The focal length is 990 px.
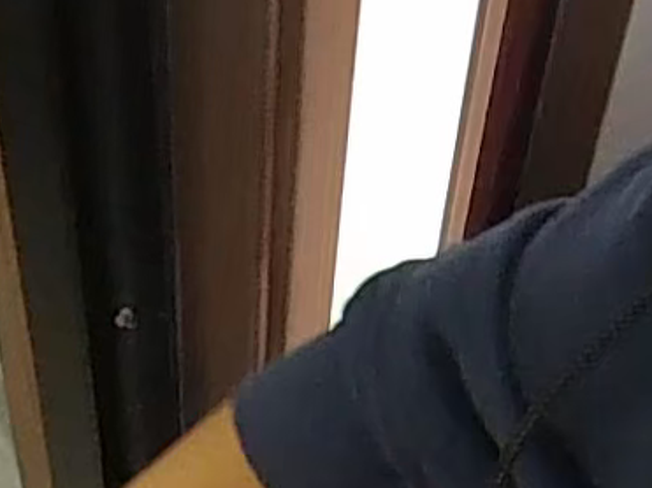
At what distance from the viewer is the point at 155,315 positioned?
678 mm

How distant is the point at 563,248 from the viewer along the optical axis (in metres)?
0.353

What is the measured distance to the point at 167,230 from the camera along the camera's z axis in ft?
2.154

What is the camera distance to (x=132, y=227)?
2.141 feet

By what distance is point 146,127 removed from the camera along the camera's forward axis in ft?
2.004
